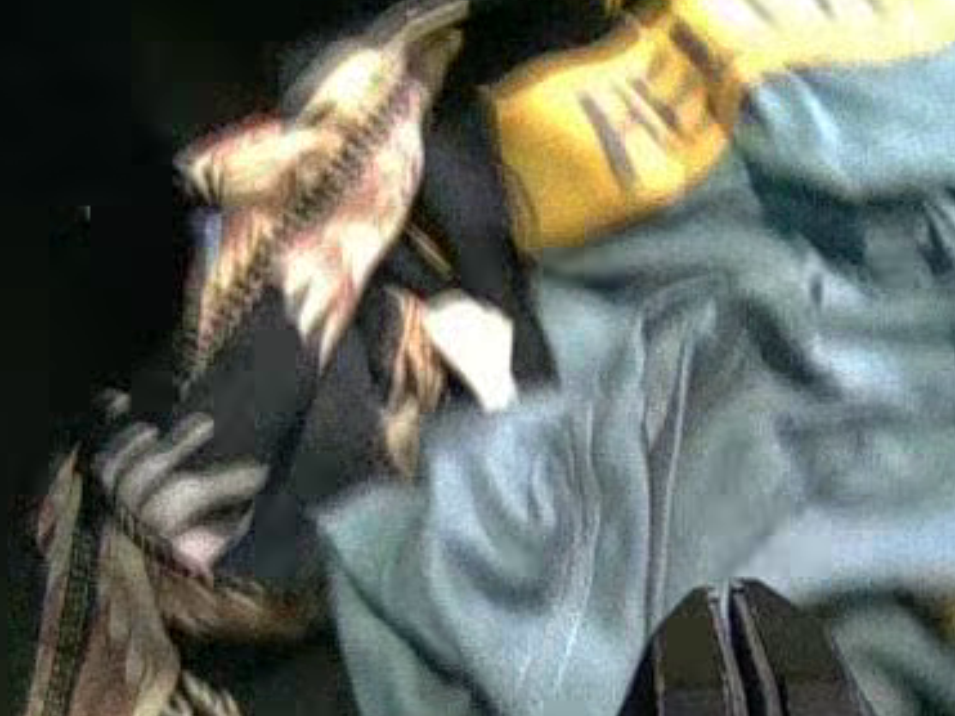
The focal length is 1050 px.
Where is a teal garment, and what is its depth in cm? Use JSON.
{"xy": [873, 372], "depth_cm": 19.8}
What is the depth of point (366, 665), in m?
0.195
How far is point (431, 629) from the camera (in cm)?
17.8
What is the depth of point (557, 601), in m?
0.182
